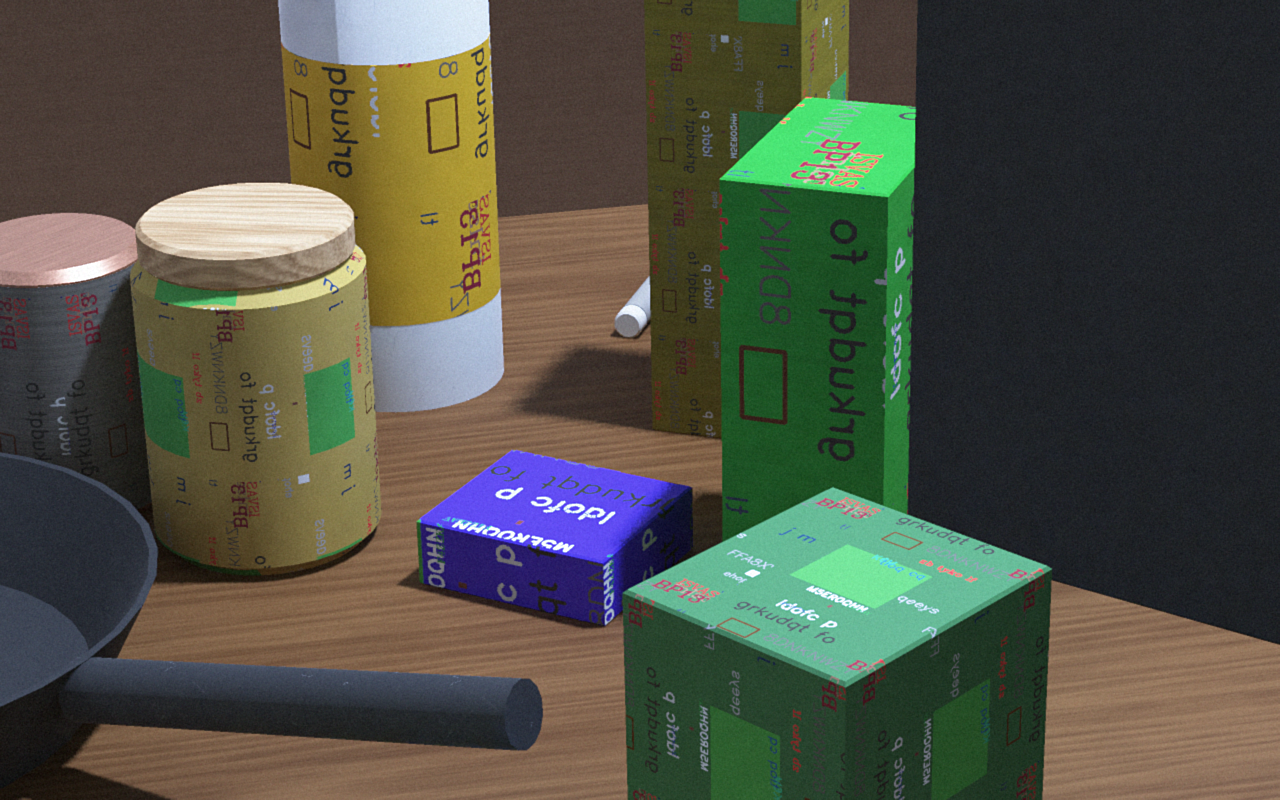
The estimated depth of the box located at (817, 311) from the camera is 98.9 centimetres.
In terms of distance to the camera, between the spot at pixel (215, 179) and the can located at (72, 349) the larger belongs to the spot at pixel (215, 179).
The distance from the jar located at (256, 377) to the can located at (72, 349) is 8.8 centimetres.
